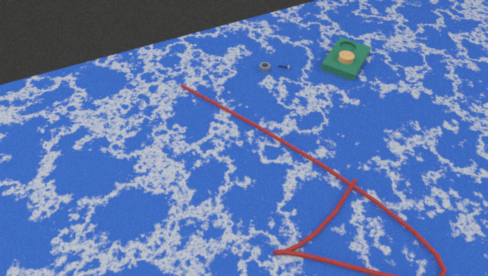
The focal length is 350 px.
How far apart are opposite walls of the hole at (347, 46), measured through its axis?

roughly 1 in

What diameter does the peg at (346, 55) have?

roughly 1 in

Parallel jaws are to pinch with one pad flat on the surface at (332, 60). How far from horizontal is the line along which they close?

roughly 90 deg

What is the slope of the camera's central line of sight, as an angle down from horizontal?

roughly 50 deg

